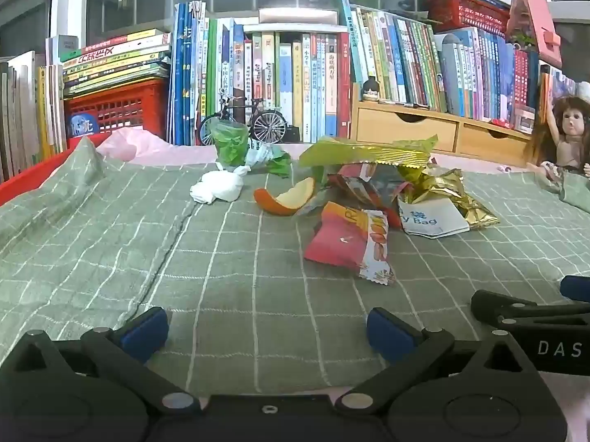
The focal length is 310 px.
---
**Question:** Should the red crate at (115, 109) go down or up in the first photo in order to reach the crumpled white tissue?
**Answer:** down

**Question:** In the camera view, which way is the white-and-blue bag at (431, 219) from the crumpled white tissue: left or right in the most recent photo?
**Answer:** right

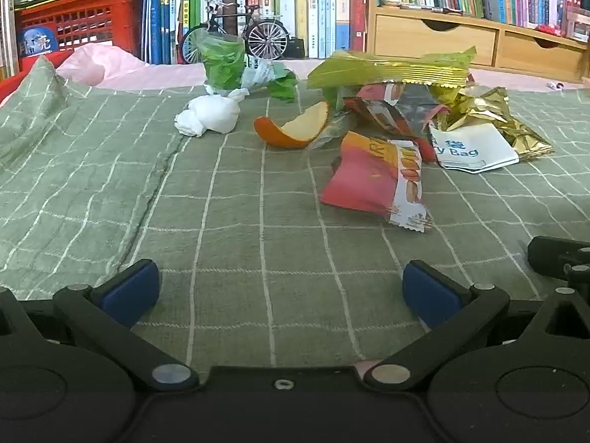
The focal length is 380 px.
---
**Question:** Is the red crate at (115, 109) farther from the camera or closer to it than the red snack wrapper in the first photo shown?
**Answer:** farther

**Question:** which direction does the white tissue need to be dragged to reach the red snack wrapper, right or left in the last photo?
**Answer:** right

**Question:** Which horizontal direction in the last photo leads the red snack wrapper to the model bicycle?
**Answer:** left

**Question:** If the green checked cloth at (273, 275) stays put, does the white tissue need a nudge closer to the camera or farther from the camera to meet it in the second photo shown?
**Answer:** closer

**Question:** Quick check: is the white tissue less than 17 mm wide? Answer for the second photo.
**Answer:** no

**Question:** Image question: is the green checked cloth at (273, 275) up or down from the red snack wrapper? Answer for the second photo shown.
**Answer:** down

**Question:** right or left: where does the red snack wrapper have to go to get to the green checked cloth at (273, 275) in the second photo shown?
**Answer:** left

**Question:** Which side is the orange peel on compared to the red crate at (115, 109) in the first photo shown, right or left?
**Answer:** right

